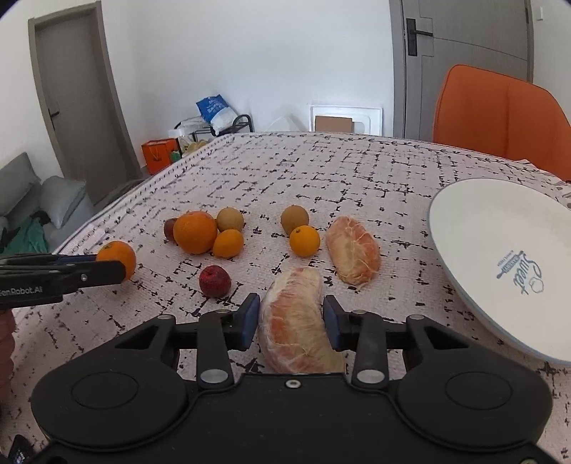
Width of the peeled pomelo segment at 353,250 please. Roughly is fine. 4 cm
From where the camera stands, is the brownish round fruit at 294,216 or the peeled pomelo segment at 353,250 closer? The peeled pomelo segment
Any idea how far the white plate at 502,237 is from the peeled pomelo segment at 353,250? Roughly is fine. 15 cm
